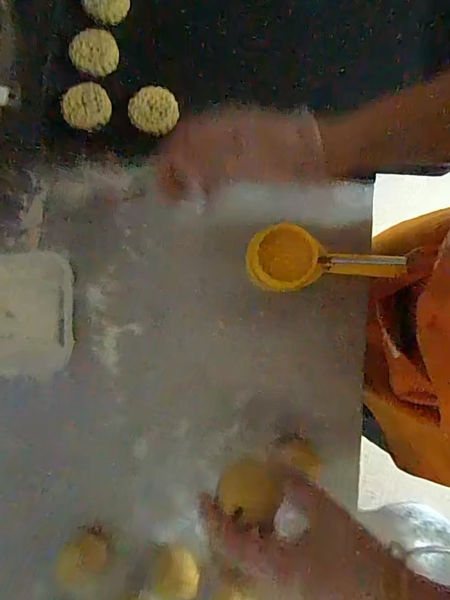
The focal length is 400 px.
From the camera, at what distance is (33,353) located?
1.861ft

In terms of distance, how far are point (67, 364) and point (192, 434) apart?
201 millimetres

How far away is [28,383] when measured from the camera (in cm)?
56.6

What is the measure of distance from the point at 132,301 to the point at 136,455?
213 mm

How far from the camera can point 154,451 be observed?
0.580 meters

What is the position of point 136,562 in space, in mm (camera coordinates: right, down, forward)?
(-113, 330, 554)

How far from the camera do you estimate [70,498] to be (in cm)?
56.4

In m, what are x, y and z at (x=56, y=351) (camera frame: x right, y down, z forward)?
(-0.238, 0.070, 0.576)

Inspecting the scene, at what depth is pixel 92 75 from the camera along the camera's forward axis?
551mm

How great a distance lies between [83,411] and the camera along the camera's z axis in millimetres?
578

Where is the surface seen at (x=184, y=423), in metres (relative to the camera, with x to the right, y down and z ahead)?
(-0.057, 0.170, 0.589)

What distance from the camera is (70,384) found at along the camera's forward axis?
0.578 meters

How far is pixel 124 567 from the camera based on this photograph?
551 mm

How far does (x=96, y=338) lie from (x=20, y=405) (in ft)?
0.421

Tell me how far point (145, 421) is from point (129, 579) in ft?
0.595

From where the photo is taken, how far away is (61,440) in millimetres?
570

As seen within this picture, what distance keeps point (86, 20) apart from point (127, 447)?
2.035ft

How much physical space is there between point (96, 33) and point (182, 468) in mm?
625
